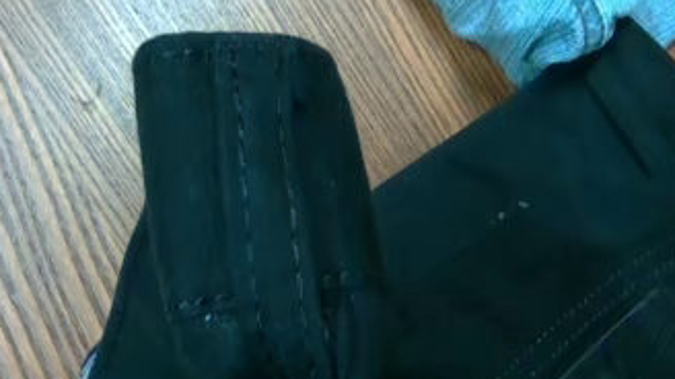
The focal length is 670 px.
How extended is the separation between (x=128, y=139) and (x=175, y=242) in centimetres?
15.4

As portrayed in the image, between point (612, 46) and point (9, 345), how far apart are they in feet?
0.750

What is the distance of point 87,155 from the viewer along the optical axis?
23.0 cm

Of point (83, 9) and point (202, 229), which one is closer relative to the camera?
point (202, 229)

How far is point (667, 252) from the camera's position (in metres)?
0.241

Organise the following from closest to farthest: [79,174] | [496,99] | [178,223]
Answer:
[178,223] → [79,174] → [496,99]

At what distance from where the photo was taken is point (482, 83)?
25.6 centimetres

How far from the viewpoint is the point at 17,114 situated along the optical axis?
228 mm

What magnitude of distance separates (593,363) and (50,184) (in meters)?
0.203

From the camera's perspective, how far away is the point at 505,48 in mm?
224

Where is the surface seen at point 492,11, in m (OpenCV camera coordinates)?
(0.051, -0.058, 0.219)

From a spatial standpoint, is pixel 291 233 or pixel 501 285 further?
pixel 501 285

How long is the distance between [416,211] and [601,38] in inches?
3.33

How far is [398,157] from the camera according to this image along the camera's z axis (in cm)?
24.8

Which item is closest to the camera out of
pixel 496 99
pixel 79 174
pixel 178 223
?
pixel 178 223

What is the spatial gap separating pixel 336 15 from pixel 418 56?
0.035 m

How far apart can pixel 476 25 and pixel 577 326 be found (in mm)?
114

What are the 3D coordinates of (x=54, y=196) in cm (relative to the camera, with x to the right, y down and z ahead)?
(-9.7, 0.2, 22.7)

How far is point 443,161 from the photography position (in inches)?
9.64

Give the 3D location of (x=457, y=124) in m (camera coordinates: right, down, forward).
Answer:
(0.045, -0.025, 0.254)

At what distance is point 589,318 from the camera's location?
0.245 m

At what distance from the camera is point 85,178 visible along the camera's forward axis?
0.229 meters
